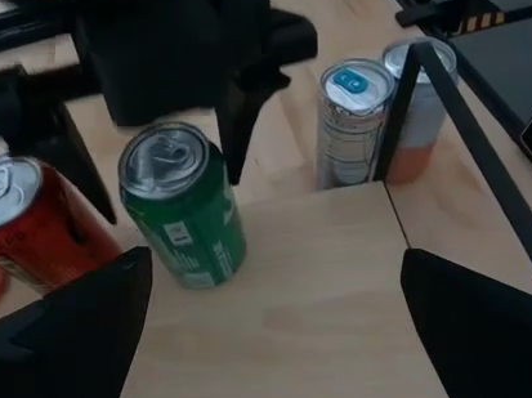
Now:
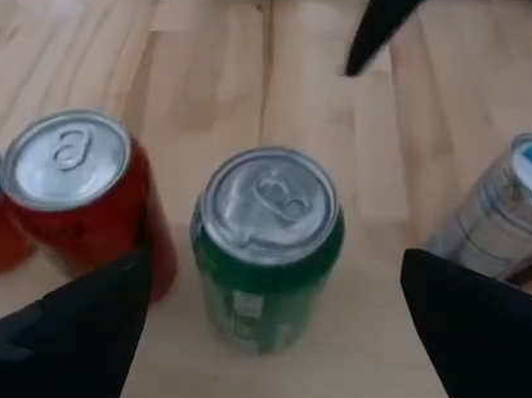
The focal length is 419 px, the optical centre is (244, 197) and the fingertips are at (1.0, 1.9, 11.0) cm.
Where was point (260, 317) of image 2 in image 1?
[193, 241]
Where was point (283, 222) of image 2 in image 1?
[176, 165]
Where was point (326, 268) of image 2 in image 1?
[219, 184]
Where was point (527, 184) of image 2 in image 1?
[337, 102]
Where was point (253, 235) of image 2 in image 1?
[159, 181]
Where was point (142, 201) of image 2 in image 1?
[63, 204]
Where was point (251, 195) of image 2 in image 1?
[150, 158]
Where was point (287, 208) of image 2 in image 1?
[175, 156]
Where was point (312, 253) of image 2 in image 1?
[201, 174]
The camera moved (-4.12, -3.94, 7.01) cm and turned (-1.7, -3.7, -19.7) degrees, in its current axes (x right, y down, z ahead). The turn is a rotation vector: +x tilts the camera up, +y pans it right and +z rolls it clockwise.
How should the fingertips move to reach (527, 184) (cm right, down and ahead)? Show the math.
In image 1: (337, 102)
Lens distortion: small
With the camera's turn undone = (337, 102) rotated by (1.7, 3.7, 19.7) degrees = (396, 130)
Disparity in x = 396 − 527 = -131 px
Pixels from centre = 396 − 244 = 152 px
Depth = (focal length × move right − pixels from centre × move ahead) ÷ disparity = (419 × (-4.12) − 152 × 7.01) ÷ (-131) = (-1726.28 − 1065.52) ÷ (-131) = -2791.8 ÷ (-131) = 21.3 cm
Right of the camera ≈ 14.6 cm
Down from the camera ≈ -0.6 cm
From the fingertips = (right, down, depth) − fingertips = (14.6, -0.6, 21.3) − (1.0, 1.9, 11.0) = (13.6, -2.5, 10.3) cm
Between the fingers? no
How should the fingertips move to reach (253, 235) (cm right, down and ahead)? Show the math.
In image 1: (159, 181)
Lens distortion: small
With the camera's turn undone = (159, 181) rotated by (1.7, 3.7, 19.7) degrees = (198, 146)
Disparity in y = 146 − 235 = -89 px
Pixels from centre = 146 − 197 = -51 px
Depth = (focal length × move down − pixels from centre × move ahead) ÷ disparity = (419 × (-3.94) − (-51) × 7.01) ÷ (-89) = (-1650.86 − (-357.51)) ÷ (-89) = -1293.35 ÷ (-89) = 14.5 cm
Right of the camera = (x − centre x) × depth ÷ focal length = (253 − 244) × 14.5 ÷ 419 = 0.3 cm
Down from the camera = (y − centre y) × depth ÷ focal length = (235 − 197) × 14.5 ÷ 419 = 1.3 cm
From the fingertips = (right, down, depth) − fingertips = (0.3, 1.3, 14.5) − (1.0, 1.9, 11.0) = (-0.7, -0.6, 3.5) cm
Between the fingers? no
